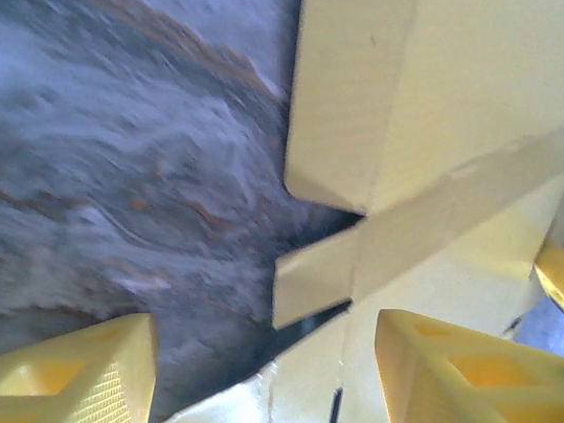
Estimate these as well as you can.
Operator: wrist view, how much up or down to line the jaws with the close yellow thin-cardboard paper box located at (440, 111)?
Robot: Looks like 3.7cm up.
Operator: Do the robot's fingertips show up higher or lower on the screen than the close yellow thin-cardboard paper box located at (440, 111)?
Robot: In the photo, the robot's fingertips appear lower than the close yellow thin-cardboard paper box located at (440, 111).
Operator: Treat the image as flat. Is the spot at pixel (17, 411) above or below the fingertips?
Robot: In the image, the spot at pixel (17, 411) is below the fingertips.
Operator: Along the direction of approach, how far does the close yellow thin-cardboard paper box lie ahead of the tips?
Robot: Looks like 5.0cm.
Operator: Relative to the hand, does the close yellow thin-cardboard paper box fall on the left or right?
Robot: Right!
